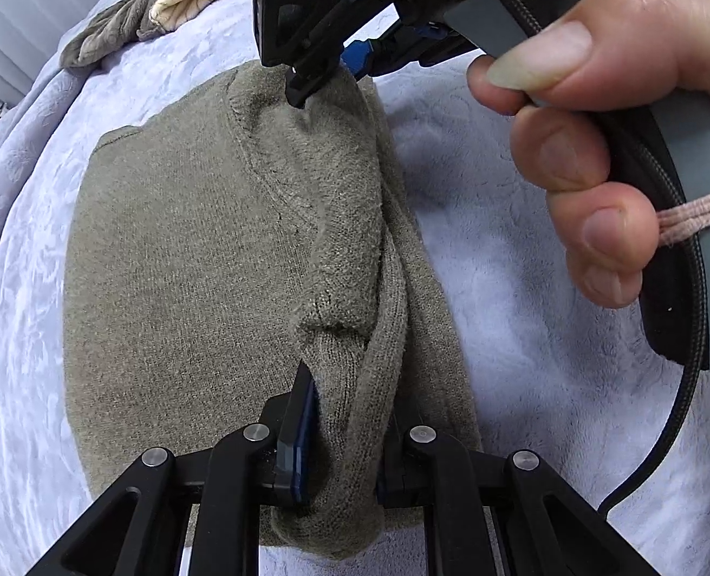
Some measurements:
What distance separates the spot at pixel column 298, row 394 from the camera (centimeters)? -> 9.1 centimeters.
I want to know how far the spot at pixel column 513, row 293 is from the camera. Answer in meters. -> 0.133 meters.
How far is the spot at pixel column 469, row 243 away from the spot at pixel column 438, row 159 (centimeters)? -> 4.9 centimeters.
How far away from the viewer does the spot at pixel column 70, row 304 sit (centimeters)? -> 14.3 centimeters.
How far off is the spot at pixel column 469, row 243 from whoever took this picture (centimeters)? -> 14.4 centimeters.
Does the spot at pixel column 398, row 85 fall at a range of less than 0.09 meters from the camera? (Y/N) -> N.
